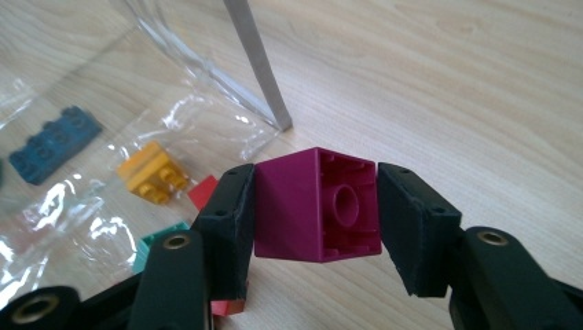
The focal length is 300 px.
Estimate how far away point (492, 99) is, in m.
0.211
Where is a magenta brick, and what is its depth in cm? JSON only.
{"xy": [316, 205], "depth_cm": 8.6}
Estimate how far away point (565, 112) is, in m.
0.201
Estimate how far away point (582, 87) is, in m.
0.206
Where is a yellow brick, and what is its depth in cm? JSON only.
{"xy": [150, 171], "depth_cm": 18.6}
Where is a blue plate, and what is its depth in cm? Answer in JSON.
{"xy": [54, 143], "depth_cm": 23.6}
